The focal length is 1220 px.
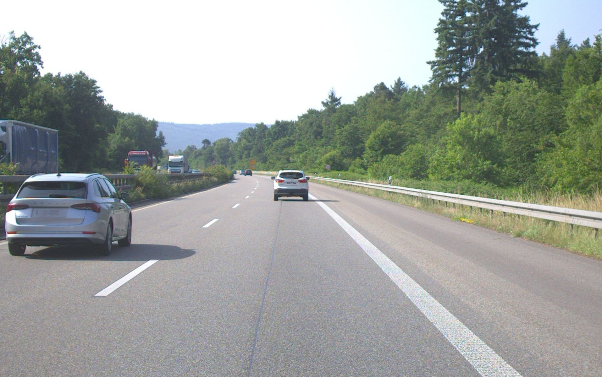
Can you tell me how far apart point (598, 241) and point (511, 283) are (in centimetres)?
599

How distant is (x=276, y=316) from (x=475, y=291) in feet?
12.7

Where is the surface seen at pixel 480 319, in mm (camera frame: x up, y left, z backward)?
(-1384, -1915, -12949)

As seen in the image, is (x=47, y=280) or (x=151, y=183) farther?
(x=151, y=183)

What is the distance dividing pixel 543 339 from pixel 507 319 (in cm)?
142

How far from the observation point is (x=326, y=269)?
752 inches

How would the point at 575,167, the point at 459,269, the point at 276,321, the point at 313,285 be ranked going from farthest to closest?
the point at 575,167
the point at 459,269
the point at 313,285
the point at 276,321

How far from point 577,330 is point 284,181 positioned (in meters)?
49.3

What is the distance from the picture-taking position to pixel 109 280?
17.2 m

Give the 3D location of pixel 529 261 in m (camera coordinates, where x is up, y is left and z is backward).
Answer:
(-1.27, -4.01, -21.27)

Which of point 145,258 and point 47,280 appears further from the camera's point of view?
point 145,258

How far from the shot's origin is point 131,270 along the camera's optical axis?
60.7 feet

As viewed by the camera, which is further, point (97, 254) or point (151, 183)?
point (151, 183)

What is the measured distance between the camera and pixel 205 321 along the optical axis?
12.7 metres

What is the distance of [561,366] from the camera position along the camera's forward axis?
1003cm

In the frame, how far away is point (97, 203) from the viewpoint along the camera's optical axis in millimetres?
19390

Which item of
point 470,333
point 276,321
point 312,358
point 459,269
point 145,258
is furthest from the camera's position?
point 145,258

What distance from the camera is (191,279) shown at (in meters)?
17.3

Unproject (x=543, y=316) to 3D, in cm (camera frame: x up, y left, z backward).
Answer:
(-139, -266, -1335)

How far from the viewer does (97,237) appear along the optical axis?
63.1 ft

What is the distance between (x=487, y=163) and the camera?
71333 mm

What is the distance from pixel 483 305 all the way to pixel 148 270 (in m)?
6.11

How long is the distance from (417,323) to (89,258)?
7.99 meters
